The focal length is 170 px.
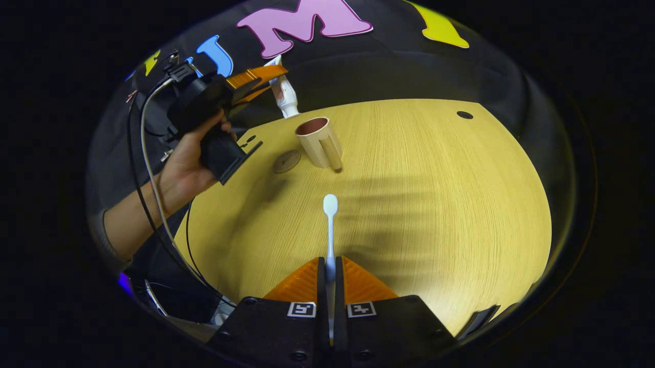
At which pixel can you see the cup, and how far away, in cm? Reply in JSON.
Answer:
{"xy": [318, 141], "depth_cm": 31.1}

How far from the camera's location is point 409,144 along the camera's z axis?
323 millimetres

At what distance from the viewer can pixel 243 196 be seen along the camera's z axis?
413mm

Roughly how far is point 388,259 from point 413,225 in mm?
70

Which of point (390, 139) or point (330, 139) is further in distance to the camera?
point (390, 139)

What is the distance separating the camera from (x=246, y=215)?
1.176 ft

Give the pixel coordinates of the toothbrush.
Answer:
(330, 224)

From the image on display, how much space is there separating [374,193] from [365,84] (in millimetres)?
422

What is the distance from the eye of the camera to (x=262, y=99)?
547mm

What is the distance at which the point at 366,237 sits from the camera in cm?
23.6

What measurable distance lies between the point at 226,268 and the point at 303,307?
1.094 ft

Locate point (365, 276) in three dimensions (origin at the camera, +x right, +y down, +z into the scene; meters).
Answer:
(0.028, 0.075, 0.105)

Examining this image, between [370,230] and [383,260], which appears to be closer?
[383,260]

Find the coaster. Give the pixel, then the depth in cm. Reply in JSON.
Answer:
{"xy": [286, 161], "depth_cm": 43.9}

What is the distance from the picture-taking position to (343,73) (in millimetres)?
396

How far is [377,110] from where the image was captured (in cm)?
45.9

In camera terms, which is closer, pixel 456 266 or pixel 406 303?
pixel 406 303

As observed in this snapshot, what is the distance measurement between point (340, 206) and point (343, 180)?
67 mm

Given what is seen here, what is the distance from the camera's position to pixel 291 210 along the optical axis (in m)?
0.32

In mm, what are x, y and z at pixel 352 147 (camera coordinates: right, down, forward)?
(59, -109, 380)
